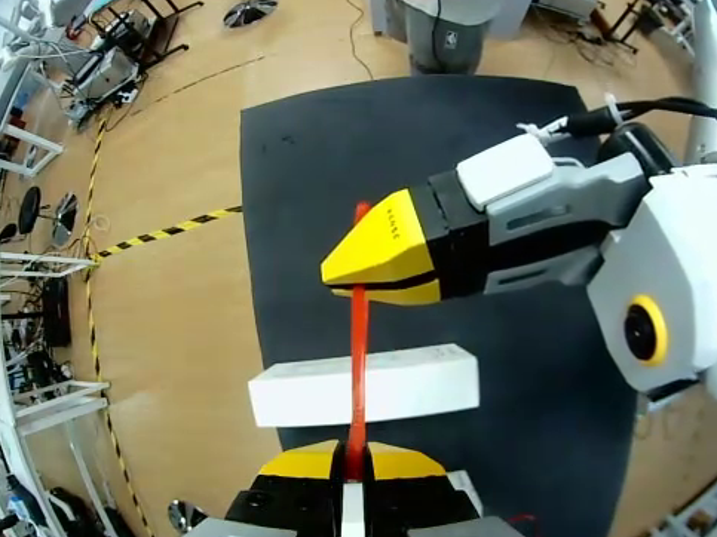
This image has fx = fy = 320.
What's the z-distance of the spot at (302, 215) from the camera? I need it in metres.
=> Approximately 0.48 m.
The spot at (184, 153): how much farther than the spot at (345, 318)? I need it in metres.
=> Approximately 0.92 m.
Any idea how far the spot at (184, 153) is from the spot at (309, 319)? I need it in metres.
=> Approximately 1.41 m.
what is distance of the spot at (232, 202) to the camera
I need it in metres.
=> Approximately 1.32 m.
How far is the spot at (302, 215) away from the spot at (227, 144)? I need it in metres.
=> Approximately 1.16 m.
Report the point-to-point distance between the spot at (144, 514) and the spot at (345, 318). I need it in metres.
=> Approximately 2.19 m.
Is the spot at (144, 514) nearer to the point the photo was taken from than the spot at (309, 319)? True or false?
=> False.
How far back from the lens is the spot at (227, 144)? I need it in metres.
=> Approximately 1.35 m.
